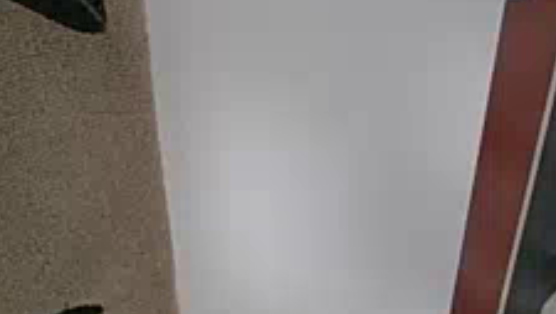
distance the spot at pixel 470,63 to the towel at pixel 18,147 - 15.4 inches.
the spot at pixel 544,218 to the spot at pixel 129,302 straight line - 139.9 inches.
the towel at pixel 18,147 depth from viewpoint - 9.2 inches.
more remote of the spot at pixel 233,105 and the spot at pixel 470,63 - The spot at pixel 470,63.
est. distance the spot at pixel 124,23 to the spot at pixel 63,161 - 2.7 inches.
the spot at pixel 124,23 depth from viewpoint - 9.7 inches.
